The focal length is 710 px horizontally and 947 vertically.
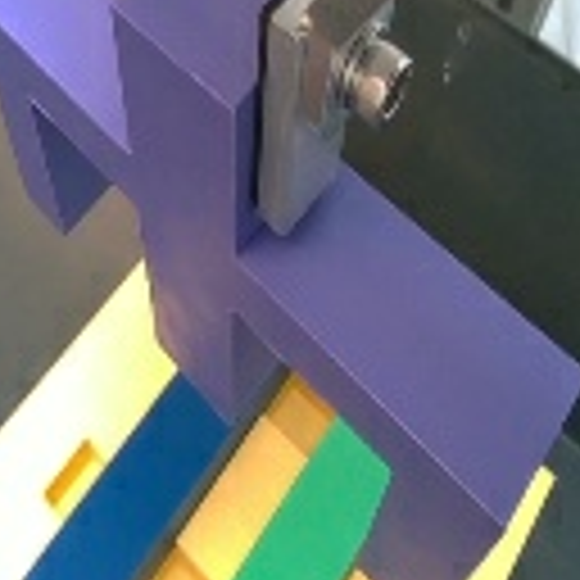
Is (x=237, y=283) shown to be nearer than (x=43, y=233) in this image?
Yes

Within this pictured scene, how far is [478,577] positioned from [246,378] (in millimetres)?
210

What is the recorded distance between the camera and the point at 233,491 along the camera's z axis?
36.0 centimetres

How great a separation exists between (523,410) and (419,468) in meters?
0.021

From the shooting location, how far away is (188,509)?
340mm

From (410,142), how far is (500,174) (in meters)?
0.055

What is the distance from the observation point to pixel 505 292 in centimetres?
43.7

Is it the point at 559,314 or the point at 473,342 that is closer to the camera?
the point at 473,342

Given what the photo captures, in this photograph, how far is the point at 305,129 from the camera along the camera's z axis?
0.129 metres

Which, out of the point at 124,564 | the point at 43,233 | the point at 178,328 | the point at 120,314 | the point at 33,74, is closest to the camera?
the point at 33,74

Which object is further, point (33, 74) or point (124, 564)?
point (124, 564)

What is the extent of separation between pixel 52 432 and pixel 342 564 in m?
0.155

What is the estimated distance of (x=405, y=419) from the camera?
13.9cm

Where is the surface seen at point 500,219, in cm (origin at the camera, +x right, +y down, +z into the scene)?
(11.6, -3.0, 41.3)

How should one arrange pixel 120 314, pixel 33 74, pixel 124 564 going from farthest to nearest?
1. pixel 120 314
2. pixel 124 564
3. pixel 33 74

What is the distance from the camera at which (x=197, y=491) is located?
34.1 cm

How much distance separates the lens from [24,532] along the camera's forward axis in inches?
13.26

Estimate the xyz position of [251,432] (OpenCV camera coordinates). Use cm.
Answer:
(-2.1, 5.6, 37.5)

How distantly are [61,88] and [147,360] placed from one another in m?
0.227

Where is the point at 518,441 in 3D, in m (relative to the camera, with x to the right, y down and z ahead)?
(0.042, 0.021, 0.139)

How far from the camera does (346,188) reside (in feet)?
0.523

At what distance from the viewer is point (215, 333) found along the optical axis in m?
0.181
